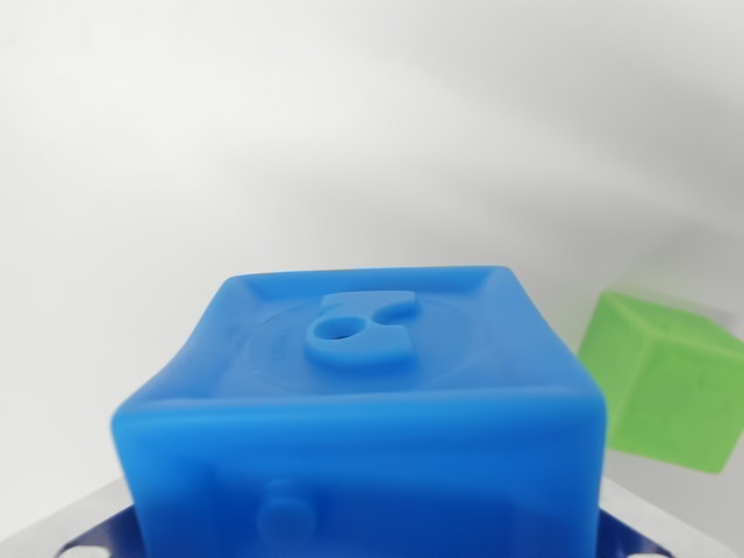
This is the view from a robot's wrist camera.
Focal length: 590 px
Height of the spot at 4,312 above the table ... 0.0 centimeters
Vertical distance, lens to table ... 27.1 centimeters
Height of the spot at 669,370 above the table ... 5.2 centimeters
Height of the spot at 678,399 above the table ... 5.1 centimeters
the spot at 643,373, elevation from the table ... 5.2 centimeters
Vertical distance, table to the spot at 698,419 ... 5.1 centimeters
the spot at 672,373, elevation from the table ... 5.1 centimeters
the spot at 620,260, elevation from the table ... 0.0 centimeters
